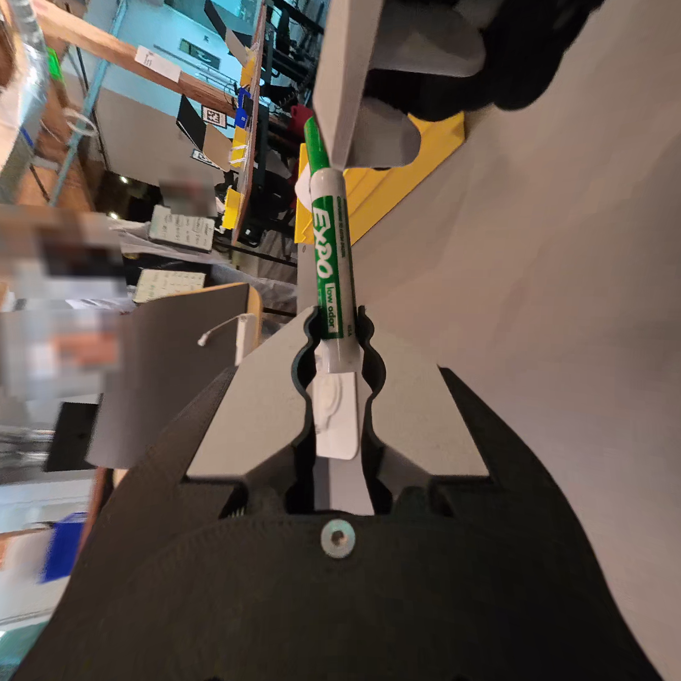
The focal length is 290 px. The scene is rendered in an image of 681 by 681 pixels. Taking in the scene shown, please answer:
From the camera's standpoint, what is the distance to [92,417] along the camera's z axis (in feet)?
4.72

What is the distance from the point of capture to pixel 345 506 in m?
0.44

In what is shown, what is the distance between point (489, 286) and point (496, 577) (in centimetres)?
26.7

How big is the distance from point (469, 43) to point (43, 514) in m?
4.38

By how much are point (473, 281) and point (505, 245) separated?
41 mm

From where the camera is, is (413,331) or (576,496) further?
(413,331)

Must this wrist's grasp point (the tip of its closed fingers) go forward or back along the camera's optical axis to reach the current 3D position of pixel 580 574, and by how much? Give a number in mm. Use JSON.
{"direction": "back", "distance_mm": 104}

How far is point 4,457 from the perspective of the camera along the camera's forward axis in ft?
9.32

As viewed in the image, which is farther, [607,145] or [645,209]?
[607,145]

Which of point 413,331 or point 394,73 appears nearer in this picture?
point 394,73

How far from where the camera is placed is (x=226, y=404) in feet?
0.26

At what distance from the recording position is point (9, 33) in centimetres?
301.6

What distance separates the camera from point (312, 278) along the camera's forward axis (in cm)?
69.3

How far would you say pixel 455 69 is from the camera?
0.347ft

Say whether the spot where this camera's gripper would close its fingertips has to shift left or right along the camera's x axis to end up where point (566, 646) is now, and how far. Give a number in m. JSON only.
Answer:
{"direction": "right", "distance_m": 0.030}

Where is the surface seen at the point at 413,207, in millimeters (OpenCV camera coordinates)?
(98, -179, 386)

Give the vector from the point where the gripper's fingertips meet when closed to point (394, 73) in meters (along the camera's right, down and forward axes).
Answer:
(0.029, -0.127, 0.001)

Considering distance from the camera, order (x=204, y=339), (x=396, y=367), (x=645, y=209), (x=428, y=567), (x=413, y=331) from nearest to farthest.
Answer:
(x=428, y=567)
(x=396, y=367)
(x=645, y=209)
(x=413, y=331)
(x=204, y=339)

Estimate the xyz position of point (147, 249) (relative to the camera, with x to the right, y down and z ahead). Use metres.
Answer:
(-1.156, -0.548, 1.713)

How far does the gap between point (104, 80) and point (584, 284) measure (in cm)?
767.9

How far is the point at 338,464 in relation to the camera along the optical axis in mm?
479

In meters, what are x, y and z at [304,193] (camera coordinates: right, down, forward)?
(-0.052, -0.214, 0.416)

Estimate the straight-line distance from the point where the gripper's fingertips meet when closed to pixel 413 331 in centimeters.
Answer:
22.3

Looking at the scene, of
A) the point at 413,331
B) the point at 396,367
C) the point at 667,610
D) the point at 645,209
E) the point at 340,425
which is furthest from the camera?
the point at 340,425

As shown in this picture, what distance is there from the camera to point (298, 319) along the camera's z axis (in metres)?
0.12

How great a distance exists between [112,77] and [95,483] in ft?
22.96

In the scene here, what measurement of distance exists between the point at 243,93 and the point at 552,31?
3666 mm
